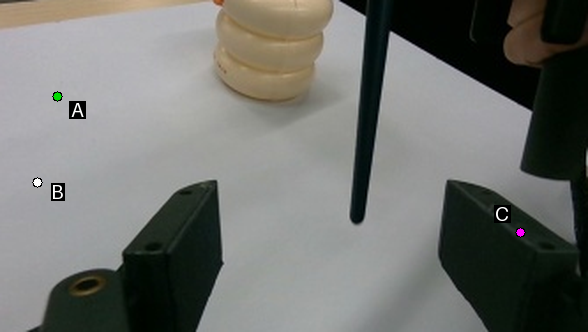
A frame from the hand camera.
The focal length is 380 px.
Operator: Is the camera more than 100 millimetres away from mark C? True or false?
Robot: false
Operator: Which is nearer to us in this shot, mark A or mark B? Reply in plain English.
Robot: Of mark A and mark B, the shallower in depth is mark B.
